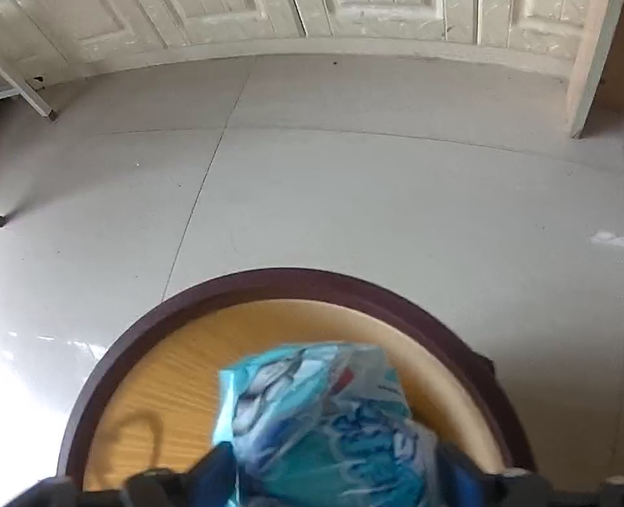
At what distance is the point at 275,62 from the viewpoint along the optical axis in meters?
1.013

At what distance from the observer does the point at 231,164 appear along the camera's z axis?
3.023ft

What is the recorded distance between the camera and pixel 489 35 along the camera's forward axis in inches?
31.60

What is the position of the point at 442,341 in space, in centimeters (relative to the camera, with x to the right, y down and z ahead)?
(5.5, 3.6, 19.5)

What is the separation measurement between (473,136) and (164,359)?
729 millimetres

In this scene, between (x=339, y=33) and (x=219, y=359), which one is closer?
(x=219, y=359)

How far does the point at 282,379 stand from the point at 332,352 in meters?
0.016

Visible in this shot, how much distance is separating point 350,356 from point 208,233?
77.0 centimetres

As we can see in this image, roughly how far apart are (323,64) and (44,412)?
91.4 centimetres

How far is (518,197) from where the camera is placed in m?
0.750

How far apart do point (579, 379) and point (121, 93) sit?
118.0 cm

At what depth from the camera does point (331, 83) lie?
94.6cm

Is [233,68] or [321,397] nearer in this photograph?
[321,397]

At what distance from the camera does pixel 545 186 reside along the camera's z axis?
747 mm

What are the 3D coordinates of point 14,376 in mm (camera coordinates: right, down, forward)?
(-650, 235, 869)

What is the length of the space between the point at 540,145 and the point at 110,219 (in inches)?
33.52

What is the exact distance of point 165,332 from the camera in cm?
24.2

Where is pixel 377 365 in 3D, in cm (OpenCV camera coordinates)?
(1.8, 3.0, 12.7)

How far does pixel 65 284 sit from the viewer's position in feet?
3.020

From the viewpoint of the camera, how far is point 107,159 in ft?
3.387

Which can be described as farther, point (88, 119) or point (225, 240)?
point (88, 119)

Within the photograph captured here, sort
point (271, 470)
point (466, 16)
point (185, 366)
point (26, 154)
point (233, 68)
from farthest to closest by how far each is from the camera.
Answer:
point (26, 154) > point (233, 68) > point (466, 16) > point (185, 366) > point (271, 470)

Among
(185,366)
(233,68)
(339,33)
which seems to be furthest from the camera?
(233,68)
